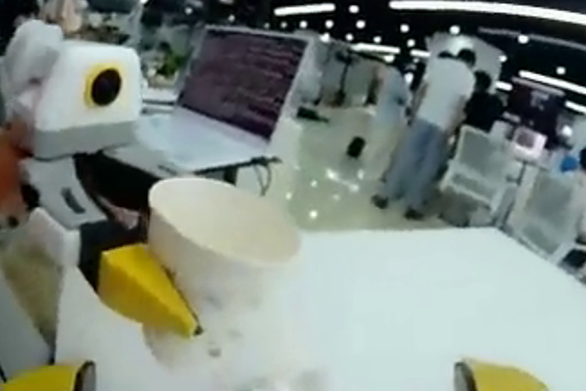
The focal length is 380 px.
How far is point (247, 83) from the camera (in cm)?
78.1
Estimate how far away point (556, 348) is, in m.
0.494
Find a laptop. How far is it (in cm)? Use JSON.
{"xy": [220, 125], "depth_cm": 81.5}
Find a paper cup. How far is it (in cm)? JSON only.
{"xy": [237, 283], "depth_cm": 14.6}
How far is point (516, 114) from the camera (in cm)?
293.1
